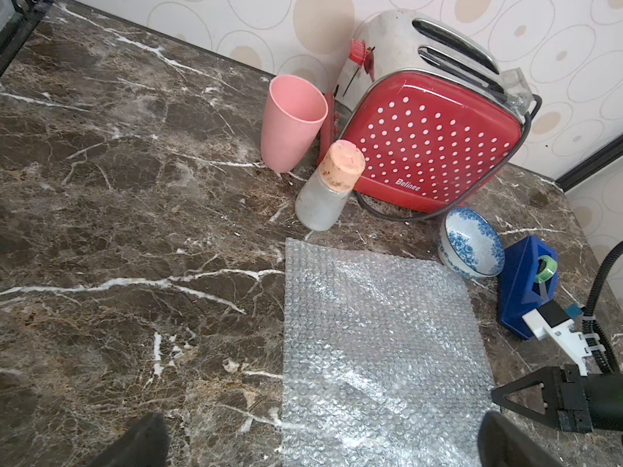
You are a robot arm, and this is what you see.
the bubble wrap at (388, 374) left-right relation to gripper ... right
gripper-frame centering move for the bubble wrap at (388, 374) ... 8.3 cm to the right and 21.2 cm down
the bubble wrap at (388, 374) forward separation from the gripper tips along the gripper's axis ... 21.9 cm
